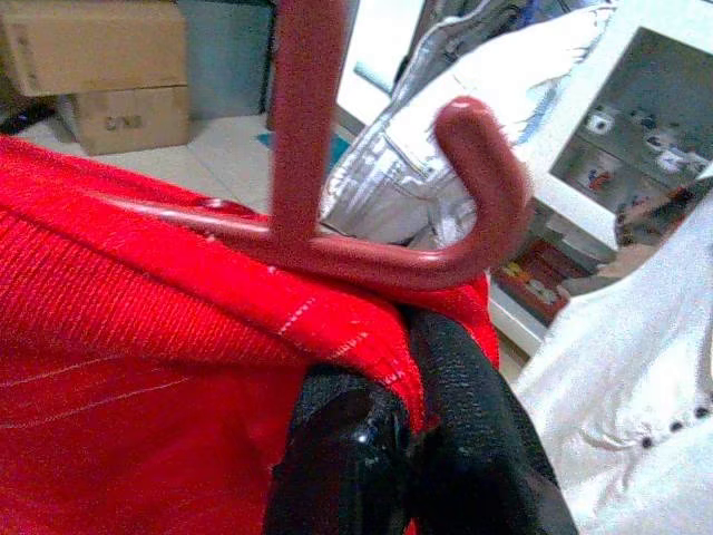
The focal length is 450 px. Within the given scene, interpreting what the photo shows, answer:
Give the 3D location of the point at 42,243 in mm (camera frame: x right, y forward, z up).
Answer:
(-44, 63, 3)

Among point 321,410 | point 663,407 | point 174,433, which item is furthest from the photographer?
point 663,407

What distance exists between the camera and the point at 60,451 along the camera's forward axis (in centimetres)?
11.2

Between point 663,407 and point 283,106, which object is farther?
point 663,407

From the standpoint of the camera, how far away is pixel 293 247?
7.1cm

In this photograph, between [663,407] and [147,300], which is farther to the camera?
[663,407]

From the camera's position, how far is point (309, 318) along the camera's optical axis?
0.212ft

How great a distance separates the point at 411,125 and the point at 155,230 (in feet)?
1.151

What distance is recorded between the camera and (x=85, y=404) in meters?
0.100

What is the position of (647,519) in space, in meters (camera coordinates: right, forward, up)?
(0.277, 0.421, -0.239)

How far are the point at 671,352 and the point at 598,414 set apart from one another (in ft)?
0.318

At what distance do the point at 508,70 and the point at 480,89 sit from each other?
0.026 meters

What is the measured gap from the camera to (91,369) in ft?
0.289

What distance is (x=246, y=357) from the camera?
67 mm

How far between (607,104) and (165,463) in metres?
1.046

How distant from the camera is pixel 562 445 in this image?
1.633 ft

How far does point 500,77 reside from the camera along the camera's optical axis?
0.356 meters

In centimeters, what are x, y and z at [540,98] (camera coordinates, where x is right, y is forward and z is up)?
(14.9, 35.6, 13.4)

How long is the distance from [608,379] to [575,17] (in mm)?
345

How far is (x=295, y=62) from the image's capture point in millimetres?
60

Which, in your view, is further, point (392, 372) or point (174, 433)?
point (174, 433)

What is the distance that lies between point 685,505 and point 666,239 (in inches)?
9.75

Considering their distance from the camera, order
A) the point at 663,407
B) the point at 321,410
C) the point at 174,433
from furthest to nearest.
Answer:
1. the point at 663,407
2. the point at 174,433
3. the point at 321,410
